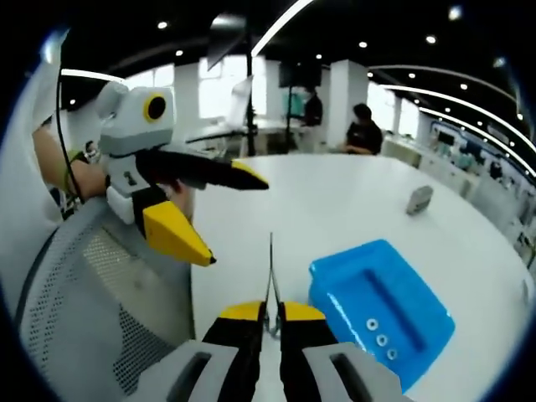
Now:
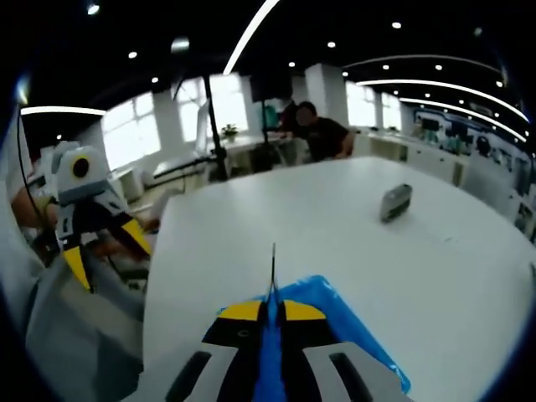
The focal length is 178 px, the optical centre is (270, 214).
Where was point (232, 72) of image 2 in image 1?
[258, 55]
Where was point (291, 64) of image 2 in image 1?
[319, 56]
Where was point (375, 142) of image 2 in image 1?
[391, 146]
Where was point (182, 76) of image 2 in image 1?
[229, 49]
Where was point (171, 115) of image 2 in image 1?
[189, 90]
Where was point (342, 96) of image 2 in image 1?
[364, 96]
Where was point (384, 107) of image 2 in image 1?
[402, 113]
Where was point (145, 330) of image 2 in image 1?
[194, 295]
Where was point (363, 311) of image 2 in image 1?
hidden
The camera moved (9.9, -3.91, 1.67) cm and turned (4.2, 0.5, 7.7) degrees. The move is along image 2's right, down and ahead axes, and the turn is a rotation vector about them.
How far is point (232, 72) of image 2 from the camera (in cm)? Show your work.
In image 1: (258, 55)
Lens distortion: too large to triangulate
Depth ≈ 297.8 cm
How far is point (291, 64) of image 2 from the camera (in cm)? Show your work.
In image 1: (319, 56)
Lens distortion: too large to triangulate
Depth ≈ 299.3 cm
